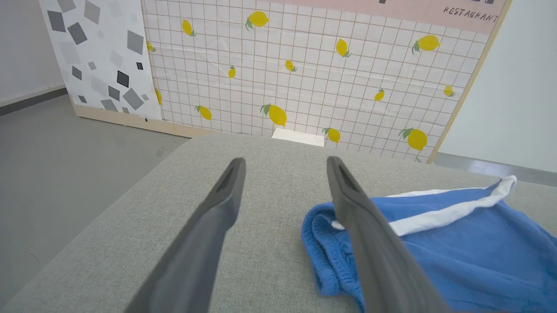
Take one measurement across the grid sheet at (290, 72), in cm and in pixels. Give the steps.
Physical size: about 120.7 cm
Edge pixels: (152, 51), (459, 98)
Size in the image = sqrt((459 - 152)^2 + (98 - 51)^2) = 311 px
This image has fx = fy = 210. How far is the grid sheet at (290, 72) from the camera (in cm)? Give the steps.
Depth = focal length * physical size / size in the image = 210 * 120.7 / 311 = 81.5 cm
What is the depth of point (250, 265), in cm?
20.5
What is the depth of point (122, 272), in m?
0.20
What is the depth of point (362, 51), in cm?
74.6
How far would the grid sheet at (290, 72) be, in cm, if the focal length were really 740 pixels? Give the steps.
Depth = focal length * physical size / size in the image = 740 * 120.7 / 311 = 287.2 cm
